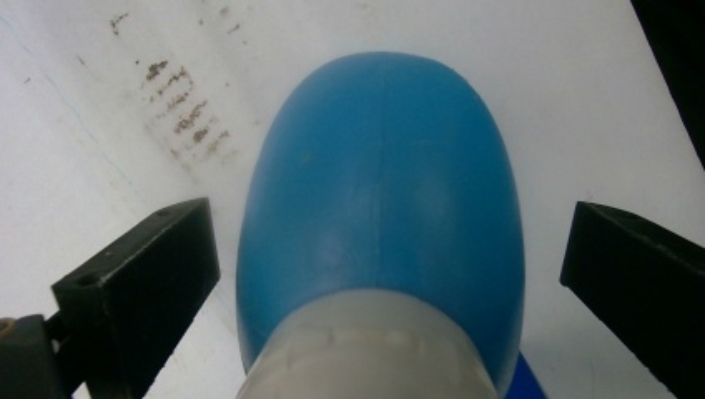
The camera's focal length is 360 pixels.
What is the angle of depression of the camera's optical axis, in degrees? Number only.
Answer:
75
